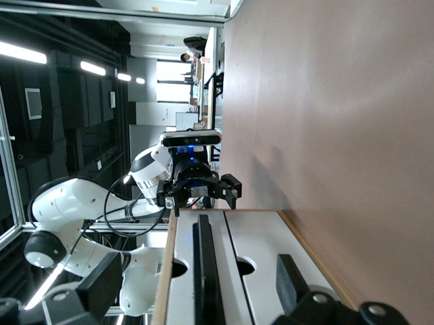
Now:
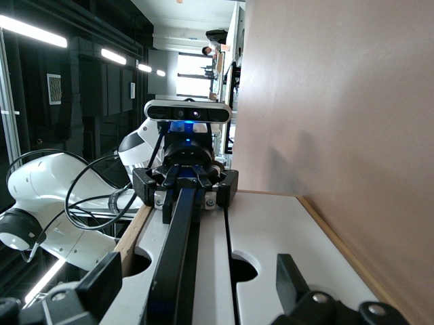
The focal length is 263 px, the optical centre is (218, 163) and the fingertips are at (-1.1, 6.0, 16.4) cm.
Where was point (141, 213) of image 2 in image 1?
[172, 225]
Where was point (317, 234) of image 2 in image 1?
[292, 241]
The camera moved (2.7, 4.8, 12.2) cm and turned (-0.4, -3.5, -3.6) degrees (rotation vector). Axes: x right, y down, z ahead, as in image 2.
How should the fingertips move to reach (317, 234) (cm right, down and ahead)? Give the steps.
In image 1: (292, 241)
Lens distortion: small, but there's too little parallax to triangulate reliably
Depth ≈ 25.7 cm
Right of the camera = (x - centre x) · depth / focal length = (317 - 218) · 25.7 / 263 = 9.7 cm
Down from the camera = (y - centre y) · depth / focal length = (234 - 163) · 25.7 / 263 = 6.9 cm
From the fingertips = (right, down, depth) - fingertips = (9.7, 6.9, 25.7) - (-1.1, 6.0, 16.4) = (10.8, 0.9, 9.3) cm
Between the fingers? no
